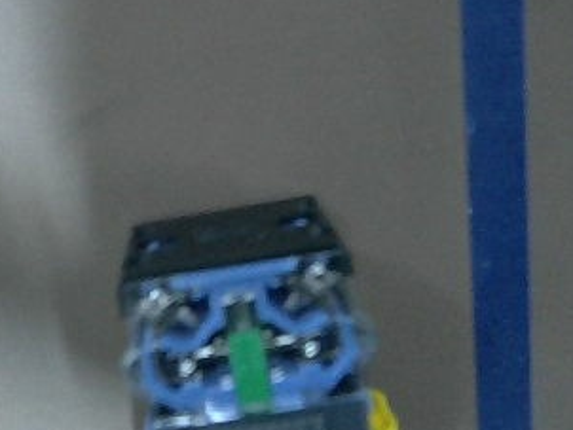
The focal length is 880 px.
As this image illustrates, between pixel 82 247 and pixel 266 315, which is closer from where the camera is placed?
pixel 266 315

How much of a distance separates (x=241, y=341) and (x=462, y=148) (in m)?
0.051

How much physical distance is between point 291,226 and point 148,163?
0.027m

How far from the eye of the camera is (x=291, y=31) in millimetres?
141

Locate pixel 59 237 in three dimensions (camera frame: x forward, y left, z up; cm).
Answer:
(15.3, 4.0, -0.4)

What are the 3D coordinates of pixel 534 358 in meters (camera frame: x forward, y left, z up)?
(0.166, -0.045, -0.026)

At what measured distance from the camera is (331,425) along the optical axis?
0.435 feet

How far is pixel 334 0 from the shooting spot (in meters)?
0.140

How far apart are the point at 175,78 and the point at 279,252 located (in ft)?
0.113

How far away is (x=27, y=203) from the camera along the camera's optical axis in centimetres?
15.0

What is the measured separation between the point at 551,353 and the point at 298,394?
5.8 cm

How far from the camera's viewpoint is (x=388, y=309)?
6.35 inches

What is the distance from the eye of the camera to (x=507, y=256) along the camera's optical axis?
158 millimetres

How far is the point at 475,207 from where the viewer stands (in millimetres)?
155

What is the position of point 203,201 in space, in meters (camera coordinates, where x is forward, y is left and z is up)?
(0.152, 0.014, 0.002)

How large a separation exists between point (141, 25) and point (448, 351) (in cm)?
8.1

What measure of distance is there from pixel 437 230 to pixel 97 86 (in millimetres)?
63

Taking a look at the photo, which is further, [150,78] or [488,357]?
[488,357]

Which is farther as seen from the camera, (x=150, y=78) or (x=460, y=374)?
(x=460, y=374)

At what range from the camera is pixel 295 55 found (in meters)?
0.143

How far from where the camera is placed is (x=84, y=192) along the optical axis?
0.150 metres
